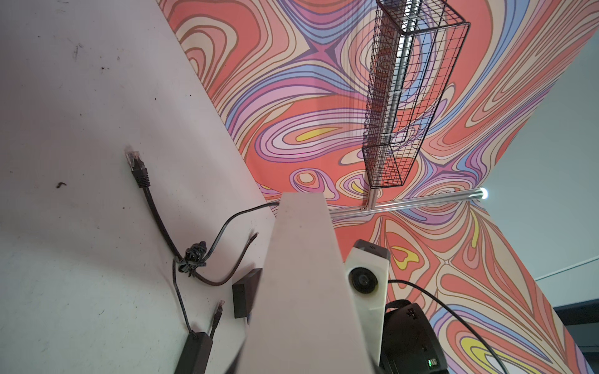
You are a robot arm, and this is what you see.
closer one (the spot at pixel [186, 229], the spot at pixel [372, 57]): the spot at pixel [186, 229]
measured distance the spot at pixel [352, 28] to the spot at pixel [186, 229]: 50.2 centimetres
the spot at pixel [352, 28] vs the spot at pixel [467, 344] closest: the spot at pixel [352, 28]
